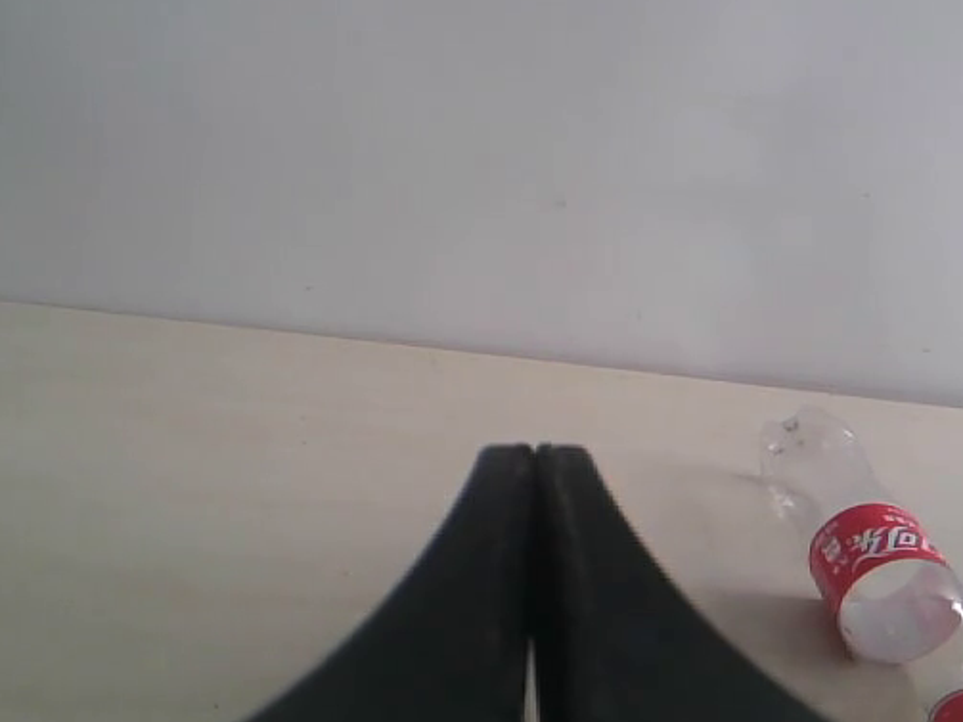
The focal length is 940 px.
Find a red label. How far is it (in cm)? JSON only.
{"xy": [870, 537], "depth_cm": 46.4}
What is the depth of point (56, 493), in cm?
47.8
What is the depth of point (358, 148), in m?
0.64
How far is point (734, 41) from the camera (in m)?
0.64
